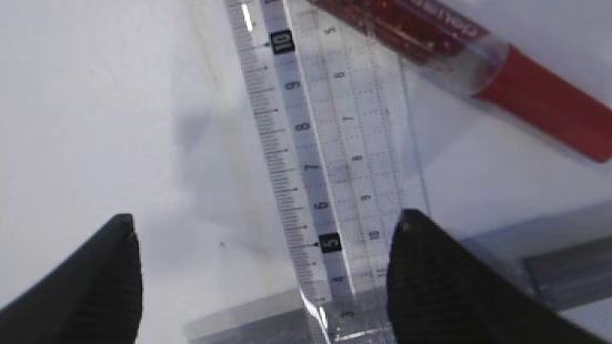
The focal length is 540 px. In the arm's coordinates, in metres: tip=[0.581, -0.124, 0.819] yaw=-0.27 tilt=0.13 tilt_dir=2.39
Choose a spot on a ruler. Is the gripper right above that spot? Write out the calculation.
Ruler: pixel (315, 147)
Going straight down, the gripper lands at: (267, 201)
Gap right in the image ≈ 0.012 m
Gap up in the image ≈ 0.015 m
Image right, in the arm's axes = (cos(yaw), sin(yaw)) = (cos(-0.27), sin(-0.27)) = (0.964, -0.267)
Image up, in the arm's axes = (-sin(yaw), cos(yaw)) = (0.267, 0.964)
Move = gap right × image right + gap up × image up = 0.012 × (0.964, -0.267) + 0.015 × (0.267, 0.964) = (0.016, 0.011) m
Goal = tip + move = (0.581, -0.124) + (0.016, 0.011) = (0.597, -0.113) m
Length of the move = √(0.016² + 0.011²) = 0.019 m
Lined up (within 0.02 m)? 0.019 < 0.02, so yes
